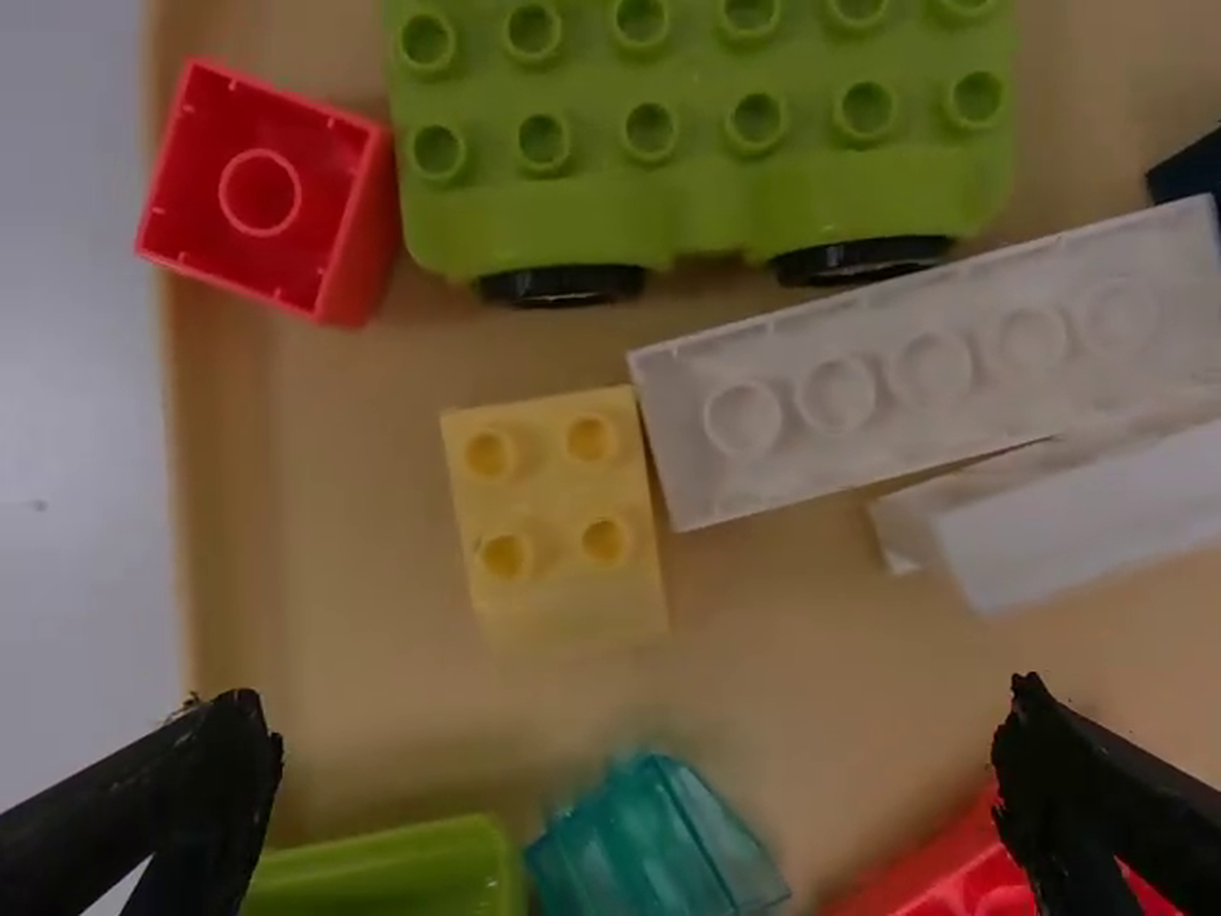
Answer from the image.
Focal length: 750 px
What distance is the long white brick at pixel (914, 361) from the camera at? Answer in a sentence.
=> Its depth is about 12.6 centimeters.
What's the pale yellow two-by-two brick at pixel (558, 514)'s width? Tell me briefly.
=> The pale yellow two-by-two brick at pixel (558, 514): about 3.2 centimeters.
Straight-line distance, the teal brick at pixel (661, 840) to the long white brick at pixel (914, 361)? Answer in a sentence.
=> The distance is about 9.9 centimeters.
